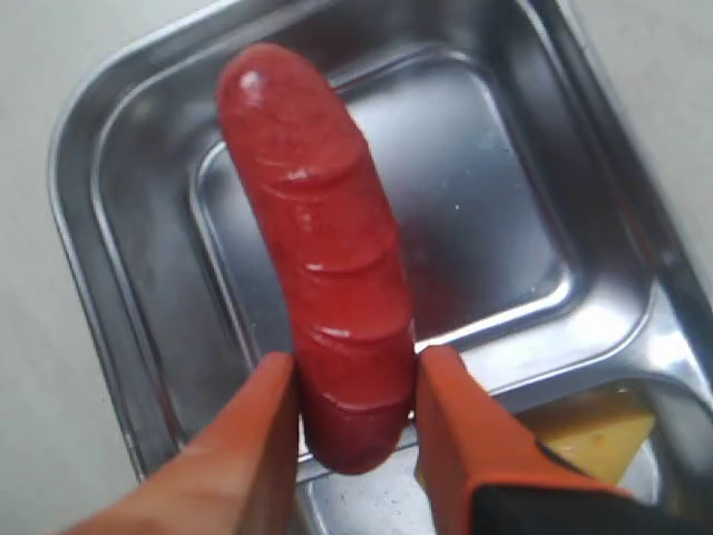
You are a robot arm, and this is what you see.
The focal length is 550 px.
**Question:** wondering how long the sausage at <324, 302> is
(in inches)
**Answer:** 3.3 in

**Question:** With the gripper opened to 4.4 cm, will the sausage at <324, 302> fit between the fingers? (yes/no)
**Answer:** Yes

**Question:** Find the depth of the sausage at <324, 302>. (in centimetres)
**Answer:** 10.3 cm

